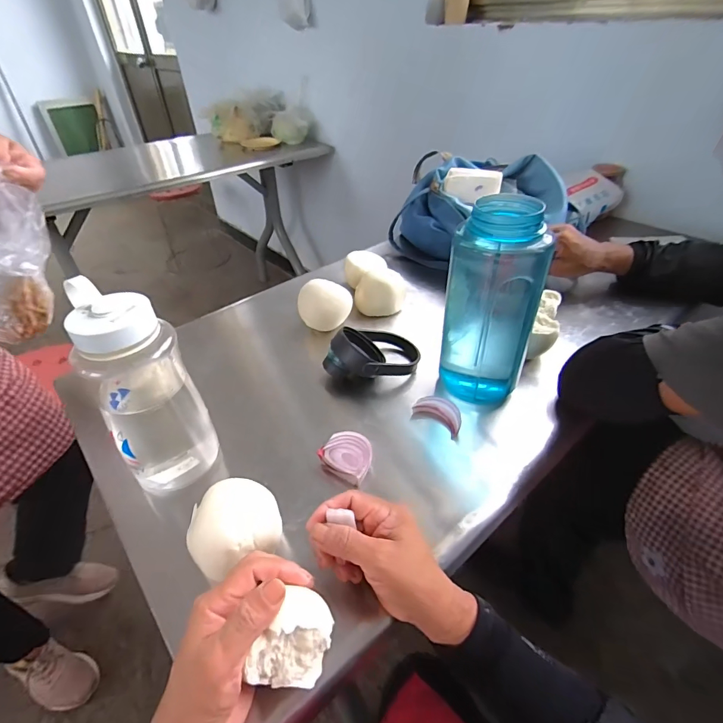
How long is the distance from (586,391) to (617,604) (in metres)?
0.822

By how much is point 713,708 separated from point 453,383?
3.043 feet

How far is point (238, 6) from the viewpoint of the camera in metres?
1.744

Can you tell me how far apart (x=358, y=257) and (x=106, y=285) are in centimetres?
231.4

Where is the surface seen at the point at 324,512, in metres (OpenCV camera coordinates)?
(-0.030, 0.123, 0.336)

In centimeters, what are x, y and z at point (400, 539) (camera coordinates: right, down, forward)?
(3.0, 13.6, 31.4)

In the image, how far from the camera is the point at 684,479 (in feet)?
1.887

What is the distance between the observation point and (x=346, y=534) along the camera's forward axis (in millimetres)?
318

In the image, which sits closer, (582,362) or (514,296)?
(514,296)

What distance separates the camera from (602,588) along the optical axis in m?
1.019

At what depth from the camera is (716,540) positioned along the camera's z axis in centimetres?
51.5

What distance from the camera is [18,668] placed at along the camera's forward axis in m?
0.884

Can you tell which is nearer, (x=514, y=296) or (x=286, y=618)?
(x=286, y=618)

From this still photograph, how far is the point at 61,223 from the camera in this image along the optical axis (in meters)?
1.460

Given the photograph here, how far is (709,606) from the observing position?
51.9cm

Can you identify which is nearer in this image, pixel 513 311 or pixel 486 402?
pixel 513 311

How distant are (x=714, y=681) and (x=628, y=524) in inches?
19.72

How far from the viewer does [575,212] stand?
0.835m

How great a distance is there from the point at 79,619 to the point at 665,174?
174.2 cm

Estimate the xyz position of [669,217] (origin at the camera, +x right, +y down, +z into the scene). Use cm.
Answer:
(63.5, -29.7, 85.0)

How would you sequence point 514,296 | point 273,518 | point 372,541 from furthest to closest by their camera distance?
point 514,296 > point 273,518 > point 372,541

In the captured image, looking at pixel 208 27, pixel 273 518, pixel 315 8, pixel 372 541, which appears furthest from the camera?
pixel 208 27

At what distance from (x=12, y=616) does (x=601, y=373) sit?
1.227 meters
